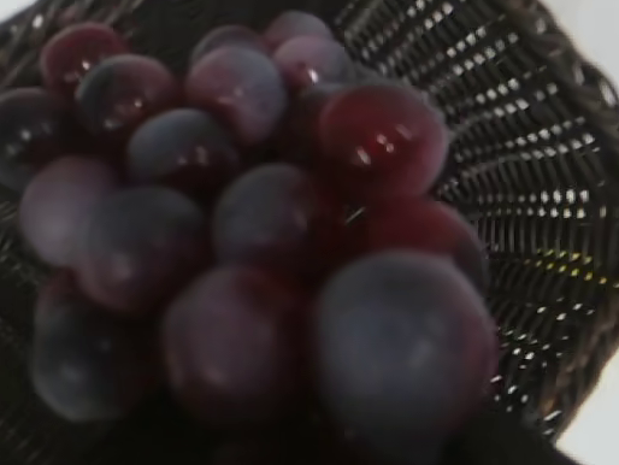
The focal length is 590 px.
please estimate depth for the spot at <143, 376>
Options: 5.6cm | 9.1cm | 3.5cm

9.1cm

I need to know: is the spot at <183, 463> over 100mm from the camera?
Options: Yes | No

No

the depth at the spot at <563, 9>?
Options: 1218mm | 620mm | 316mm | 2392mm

316mm

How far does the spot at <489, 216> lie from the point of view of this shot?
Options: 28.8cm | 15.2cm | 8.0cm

28.8cm

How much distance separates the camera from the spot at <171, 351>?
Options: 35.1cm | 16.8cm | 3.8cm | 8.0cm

8.0cm

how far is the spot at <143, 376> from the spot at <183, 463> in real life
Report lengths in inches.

0.7in

